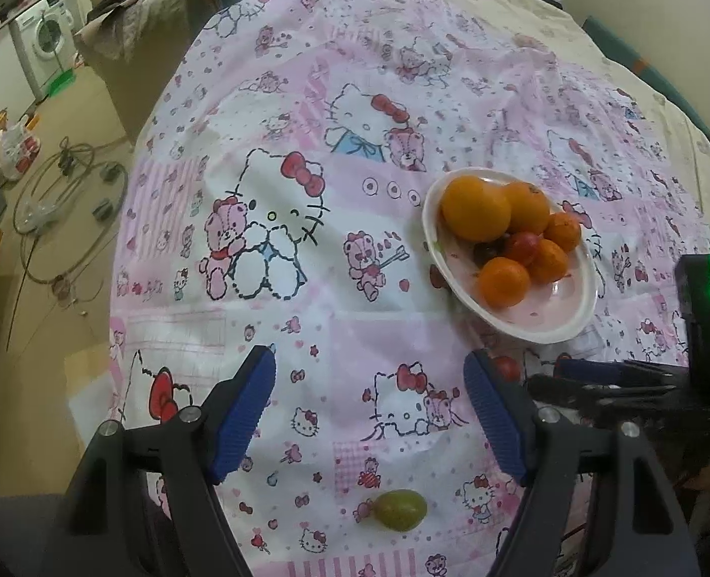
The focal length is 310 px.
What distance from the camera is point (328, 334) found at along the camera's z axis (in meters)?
0.205

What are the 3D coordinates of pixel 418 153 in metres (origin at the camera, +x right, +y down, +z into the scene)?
(0.064, -0.139, 0.294)

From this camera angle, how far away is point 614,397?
117 millimetres

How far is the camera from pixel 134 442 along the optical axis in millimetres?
61

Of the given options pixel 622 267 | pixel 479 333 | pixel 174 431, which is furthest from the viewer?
pixel 622 267

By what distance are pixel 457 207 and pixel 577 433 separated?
0.213 metres

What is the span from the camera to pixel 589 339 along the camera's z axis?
0.235 meters

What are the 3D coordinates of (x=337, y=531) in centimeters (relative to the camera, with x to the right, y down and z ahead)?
(-1.3, 15.3, 15.0)

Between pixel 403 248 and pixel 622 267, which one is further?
pixel 622 267

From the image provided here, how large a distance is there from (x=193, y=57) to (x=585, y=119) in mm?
615

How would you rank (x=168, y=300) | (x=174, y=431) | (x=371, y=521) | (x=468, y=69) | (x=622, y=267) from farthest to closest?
1. (x=468, y=69)
2. (x=622, y=267)
3. (x=168, y=300)
4. (x=371, y=521)
5. (x=174, y=431)

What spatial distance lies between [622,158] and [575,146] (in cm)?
10.7

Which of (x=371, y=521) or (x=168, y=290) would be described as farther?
(x=168, y=290)

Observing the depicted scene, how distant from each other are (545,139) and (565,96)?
0.469 feet

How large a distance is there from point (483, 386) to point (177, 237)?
24.3 cm

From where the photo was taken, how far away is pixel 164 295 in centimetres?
21.1

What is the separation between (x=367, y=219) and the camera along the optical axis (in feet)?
0.803

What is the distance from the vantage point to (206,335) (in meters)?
0.189

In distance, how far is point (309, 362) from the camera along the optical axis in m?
0.192

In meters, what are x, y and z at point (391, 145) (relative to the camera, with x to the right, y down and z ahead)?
(0.037, -0.145, 0.291)

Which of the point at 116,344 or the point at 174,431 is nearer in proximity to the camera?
the point at 174,431

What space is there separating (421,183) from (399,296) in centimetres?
12.2

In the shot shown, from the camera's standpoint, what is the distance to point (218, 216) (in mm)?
218
